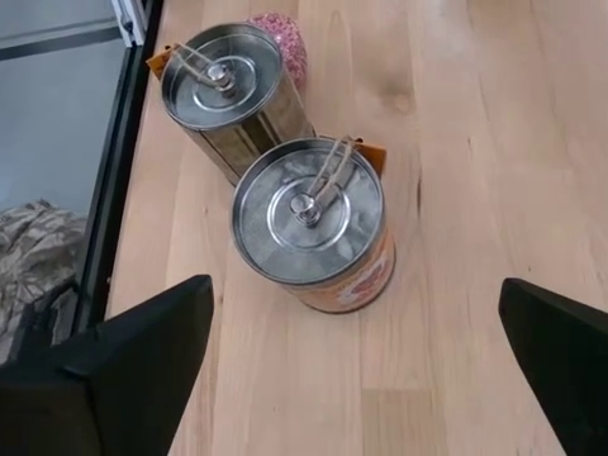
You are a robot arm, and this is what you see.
Input: Is the silver tin seen at [243, 119] on the left or right of the gripper as seen in the photo? Tell me briefly.
Output: Left.
Input: How far should the end effector advance along its axis to be level with the silver tin seen at [243, 119]? Tell me briefly.
Output: 13.5 centimetres or so.
Input: in gripper frame, up/down to the silver tin seen at [243, 119]? Answer in a sentence.
Output: Jog 3.2 centimetres up.
